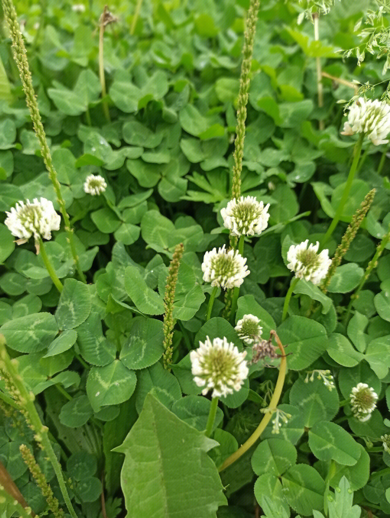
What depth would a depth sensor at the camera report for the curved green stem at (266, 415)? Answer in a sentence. The camera's distance to the curved green stem at (266, 415) comes out to 230 millimetres.
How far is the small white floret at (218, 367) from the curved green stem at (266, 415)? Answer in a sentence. The direct distance between the small white floret at (218, 367) and the curved green stem at (266, 415) works out to 44 millimetres.
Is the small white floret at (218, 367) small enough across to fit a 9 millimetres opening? nope
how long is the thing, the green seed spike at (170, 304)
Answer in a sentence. Judging from the image, the green seed spike at (170, 304) is about 47 millimetres long.
